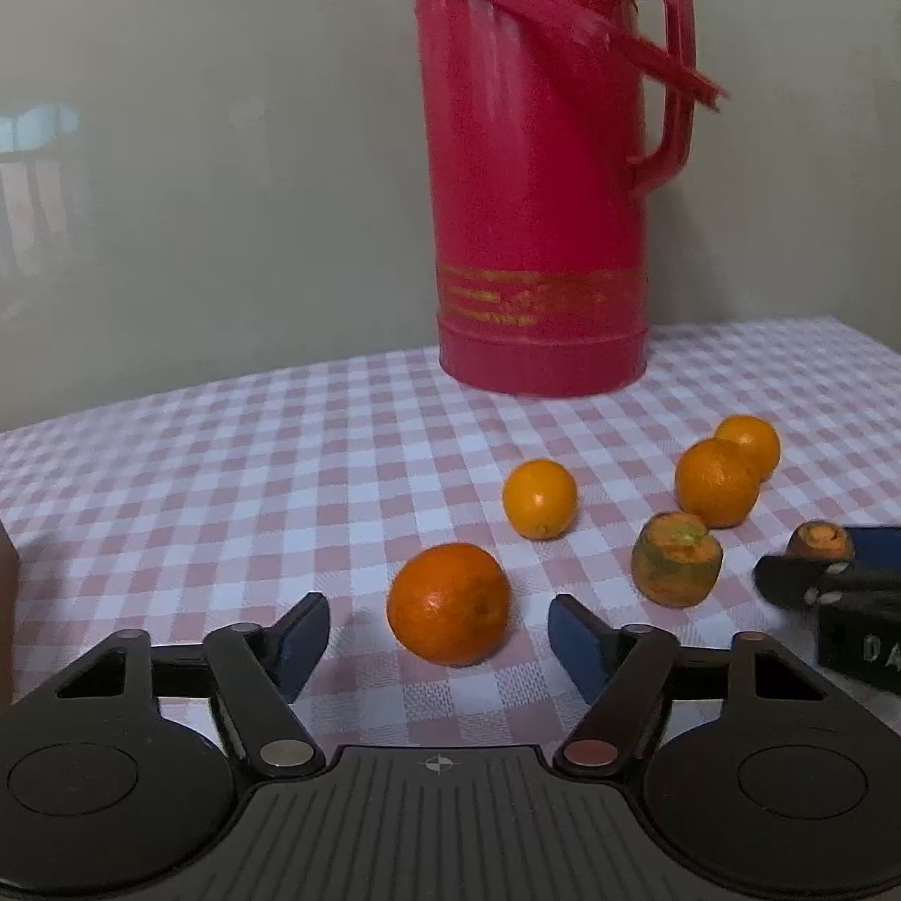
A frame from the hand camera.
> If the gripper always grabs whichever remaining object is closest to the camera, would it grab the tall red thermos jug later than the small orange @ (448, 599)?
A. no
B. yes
B. yes
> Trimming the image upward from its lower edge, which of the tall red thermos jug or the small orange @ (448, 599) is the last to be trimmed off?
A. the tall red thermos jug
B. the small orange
A. the tall red thermos jug
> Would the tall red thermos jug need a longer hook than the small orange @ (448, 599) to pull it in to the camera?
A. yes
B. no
A. yes
